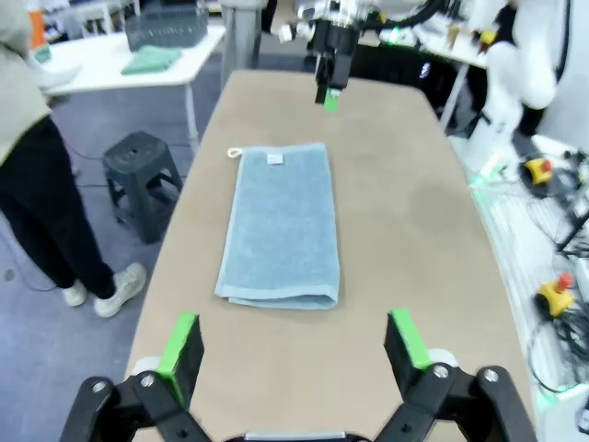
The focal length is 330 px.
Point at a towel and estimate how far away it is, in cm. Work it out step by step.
Location: (281, 262)
Endpoints: (228, 226), (335, 226)
Span in pixels = 335 - 228 = 107 px
Real span ≈ 17.8 cm
Distance from the camera = focal length · real span / span in pixels = 330 · 17.8 / 107 = 54.9 cm
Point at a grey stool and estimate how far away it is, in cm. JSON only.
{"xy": [135, 161], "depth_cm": 130.4}
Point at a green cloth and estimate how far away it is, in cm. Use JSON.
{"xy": [152, 59], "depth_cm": 94.2}
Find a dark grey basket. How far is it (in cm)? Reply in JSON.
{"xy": [170, 27], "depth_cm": 102.1}
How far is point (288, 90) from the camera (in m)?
0.867
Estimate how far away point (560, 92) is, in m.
2.089
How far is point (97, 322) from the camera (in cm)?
126.6
